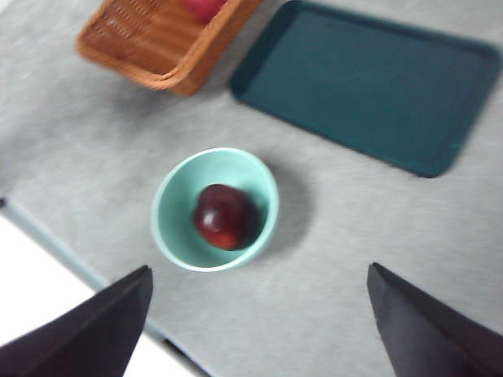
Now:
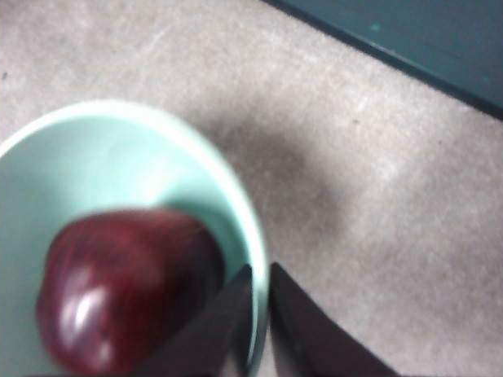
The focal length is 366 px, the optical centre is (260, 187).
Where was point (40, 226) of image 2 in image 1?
[182, 200]
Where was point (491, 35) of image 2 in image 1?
[358, 124]
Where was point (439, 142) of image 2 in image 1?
[341, 164]
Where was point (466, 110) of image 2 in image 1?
[351, 152]
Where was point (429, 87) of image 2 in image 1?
[337, 144]
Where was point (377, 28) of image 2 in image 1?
[315, 124]
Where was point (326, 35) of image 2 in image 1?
[296, 127]
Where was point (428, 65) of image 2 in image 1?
[334, 136]
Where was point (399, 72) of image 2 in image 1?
[325, 139]
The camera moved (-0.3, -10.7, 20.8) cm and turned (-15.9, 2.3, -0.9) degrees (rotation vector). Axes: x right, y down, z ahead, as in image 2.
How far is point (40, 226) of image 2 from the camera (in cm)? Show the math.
Same point in image 1: (182, 200)
Lens distortion: small
Corrected for the turn = (182, 200) rotated by (15.9, -2.3, 0.9) degrees = (164, 95)
Shift in y = 95 - 226 = -131 px
Pixels from centre = 95 - 187 = -92 px
Depth = (focal length * move down - pixels from centre * move ahead) / shift = (366 * (-10.7) - (-92) * 20.8) / (-131) = (-3916.2 - (-1913.6)) / (-131) = -2002.6 / (-131) = 15.3 cm
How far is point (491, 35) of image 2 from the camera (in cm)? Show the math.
Same point in image 1: (358, 124)
Lens distortion: small
Corrected for the turn = (358, 124) rotated by (15.9, -2.3, 0.9) degrees = (352, 14)
Shift in x = 352 - 491 = -139 px
Pixels from centre = 352 - 260 = 92 px
Depth = (focal length * move right - pixels from centre * move ahead) / shift = (366 * (-0.3) - 92 * 20.8) / (-139) = (-109.8 - 1913.6) / (-139) = -2023.4 / (-139) = 14.6 cm
